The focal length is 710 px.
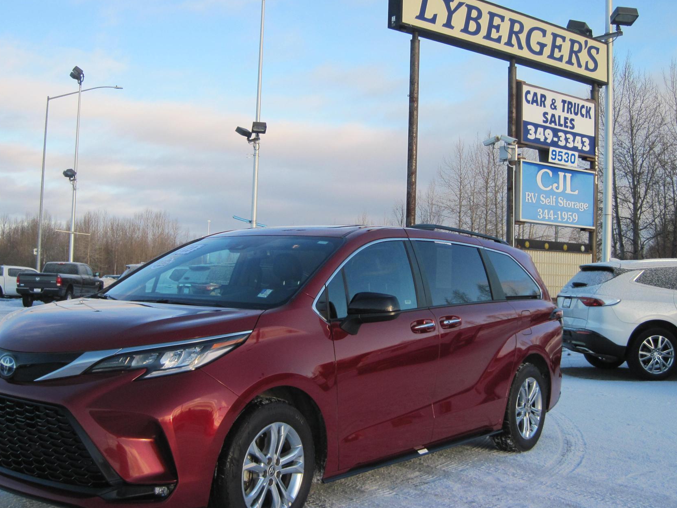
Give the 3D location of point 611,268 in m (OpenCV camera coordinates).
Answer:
(3.92, 0.20, 10.30)

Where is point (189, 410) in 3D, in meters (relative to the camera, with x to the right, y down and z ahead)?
(-0.69, 0.73, 3.30)

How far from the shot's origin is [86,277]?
95.7ft

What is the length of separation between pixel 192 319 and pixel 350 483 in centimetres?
185

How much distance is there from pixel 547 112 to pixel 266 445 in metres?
19.2

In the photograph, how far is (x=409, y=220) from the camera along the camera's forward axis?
16.4m

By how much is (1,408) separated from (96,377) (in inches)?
23.9

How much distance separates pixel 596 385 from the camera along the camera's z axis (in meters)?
9.28

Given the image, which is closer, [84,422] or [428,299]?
[84,422]

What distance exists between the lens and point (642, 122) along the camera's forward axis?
34384mm

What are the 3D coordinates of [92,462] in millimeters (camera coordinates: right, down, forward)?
(-1115, 947, 3212)

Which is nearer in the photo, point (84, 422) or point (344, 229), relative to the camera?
point (84, 422)

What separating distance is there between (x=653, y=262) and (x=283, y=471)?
26.7 feet

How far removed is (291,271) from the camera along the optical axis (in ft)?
14.5

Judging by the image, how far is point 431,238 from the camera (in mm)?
5351

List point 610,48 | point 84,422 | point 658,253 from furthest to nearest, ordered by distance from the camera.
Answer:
point 658,253
point 610,48
point 84,422

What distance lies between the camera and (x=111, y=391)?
10.7 ft

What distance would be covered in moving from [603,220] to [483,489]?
57.4 ft

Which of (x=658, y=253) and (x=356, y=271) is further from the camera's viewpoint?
(x=658, y=253)

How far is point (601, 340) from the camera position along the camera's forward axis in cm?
981

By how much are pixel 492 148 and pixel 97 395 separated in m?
29.1

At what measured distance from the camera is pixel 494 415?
5.50 metres

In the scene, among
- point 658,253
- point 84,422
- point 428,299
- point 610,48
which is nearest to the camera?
point 84,422
